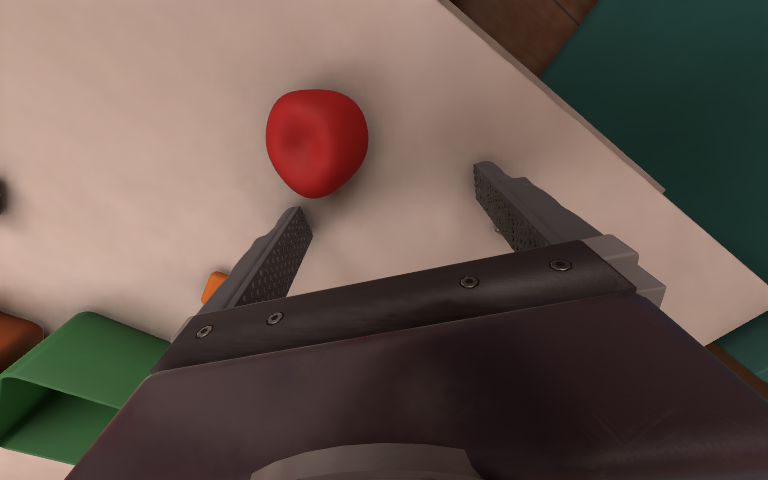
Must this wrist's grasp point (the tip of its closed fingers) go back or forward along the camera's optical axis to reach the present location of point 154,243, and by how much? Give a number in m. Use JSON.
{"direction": "forward", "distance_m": 0.020}

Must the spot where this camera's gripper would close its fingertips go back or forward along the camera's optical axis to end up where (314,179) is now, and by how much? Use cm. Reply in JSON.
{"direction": "back", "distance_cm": 4.9}

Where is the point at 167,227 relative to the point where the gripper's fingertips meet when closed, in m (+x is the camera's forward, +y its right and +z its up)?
(0.014, -0.153, -0.016)

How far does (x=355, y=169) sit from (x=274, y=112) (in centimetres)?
4.5

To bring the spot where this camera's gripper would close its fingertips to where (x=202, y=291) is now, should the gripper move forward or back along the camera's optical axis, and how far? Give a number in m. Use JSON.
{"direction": "forward", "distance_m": 0.043}

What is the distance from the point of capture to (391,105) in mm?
160

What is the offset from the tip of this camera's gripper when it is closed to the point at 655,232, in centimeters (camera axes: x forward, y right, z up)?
(1.8, 19.0, -1.9)

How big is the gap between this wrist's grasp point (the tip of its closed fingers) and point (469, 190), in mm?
54

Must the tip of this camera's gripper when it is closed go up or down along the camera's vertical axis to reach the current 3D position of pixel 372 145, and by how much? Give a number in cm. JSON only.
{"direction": "up", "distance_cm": 3.2}

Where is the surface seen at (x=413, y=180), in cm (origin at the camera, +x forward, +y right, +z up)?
(18.2, 1.9, 3.8)

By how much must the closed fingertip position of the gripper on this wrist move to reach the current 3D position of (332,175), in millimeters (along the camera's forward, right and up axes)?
(-48, -27, 7)

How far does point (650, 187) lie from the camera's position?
185 millimetres

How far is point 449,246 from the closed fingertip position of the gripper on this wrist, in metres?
0.058

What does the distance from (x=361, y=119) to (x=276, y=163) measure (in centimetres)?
4.6

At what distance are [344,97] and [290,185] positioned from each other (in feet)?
0.161

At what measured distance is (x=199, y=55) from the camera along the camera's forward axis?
0.483ft

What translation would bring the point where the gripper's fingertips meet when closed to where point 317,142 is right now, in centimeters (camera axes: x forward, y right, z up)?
(-5.5, -3.3, 2.0)

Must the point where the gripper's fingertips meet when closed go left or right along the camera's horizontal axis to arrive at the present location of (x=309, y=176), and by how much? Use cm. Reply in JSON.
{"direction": "left", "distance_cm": 3.8}

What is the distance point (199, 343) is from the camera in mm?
74

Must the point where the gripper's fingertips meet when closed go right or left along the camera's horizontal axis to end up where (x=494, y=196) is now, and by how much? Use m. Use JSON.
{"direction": "right", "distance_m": 0.052}
